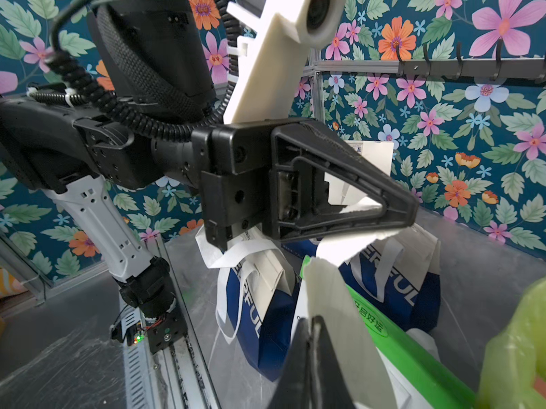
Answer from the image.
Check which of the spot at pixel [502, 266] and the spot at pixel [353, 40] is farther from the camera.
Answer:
The spot at pixel [353, 40]
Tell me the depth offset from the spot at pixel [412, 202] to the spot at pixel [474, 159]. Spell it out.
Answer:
Forty-four centimetres
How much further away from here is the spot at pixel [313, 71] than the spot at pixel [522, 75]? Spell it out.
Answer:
Forty-nine centimetres
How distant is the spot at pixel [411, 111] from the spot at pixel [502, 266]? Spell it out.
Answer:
Forty-five centimetres
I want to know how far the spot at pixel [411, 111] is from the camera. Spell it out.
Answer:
Sixty-four centimetres
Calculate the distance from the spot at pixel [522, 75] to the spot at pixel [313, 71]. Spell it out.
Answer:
Sixty-five centimetres
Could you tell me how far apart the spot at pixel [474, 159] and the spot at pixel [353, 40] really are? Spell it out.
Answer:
Fifty centimetres
